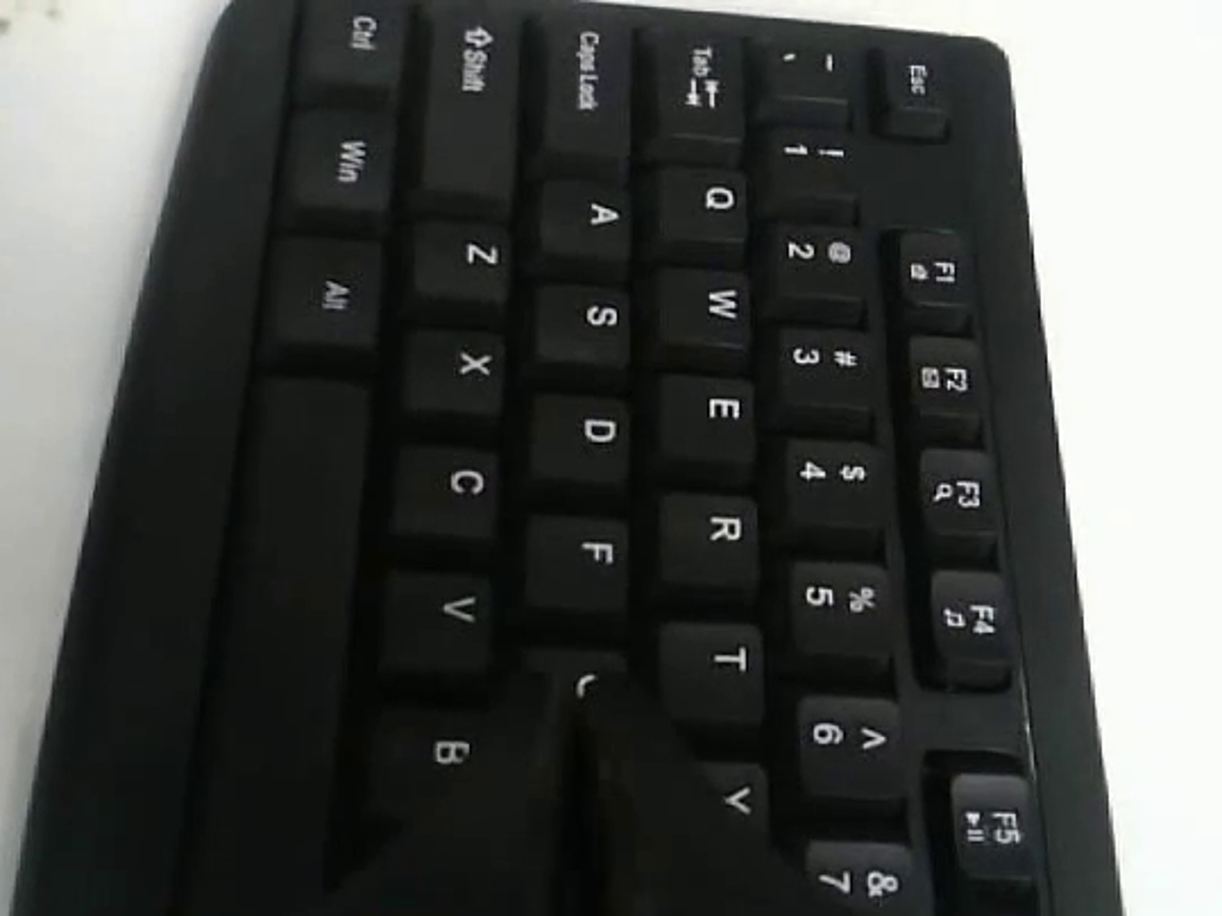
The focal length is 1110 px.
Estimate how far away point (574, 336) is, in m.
0.17
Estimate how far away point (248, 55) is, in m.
0.19
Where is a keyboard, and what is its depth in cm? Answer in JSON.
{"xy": [586, 341], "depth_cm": 17.0}
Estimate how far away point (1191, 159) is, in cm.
22.5
